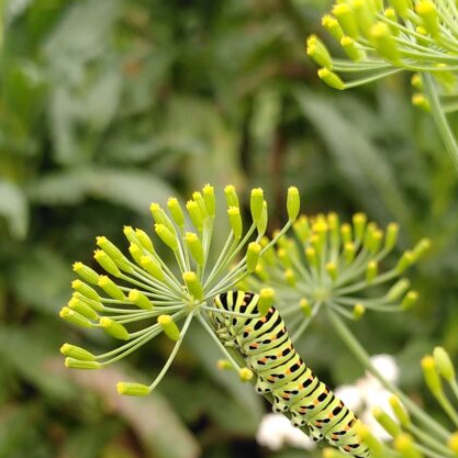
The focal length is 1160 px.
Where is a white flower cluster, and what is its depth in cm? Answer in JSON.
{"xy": [347, 394], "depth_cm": 22.9}
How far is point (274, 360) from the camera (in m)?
0.156
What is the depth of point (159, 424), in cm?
31.6
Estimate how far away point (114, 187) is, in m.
0.328
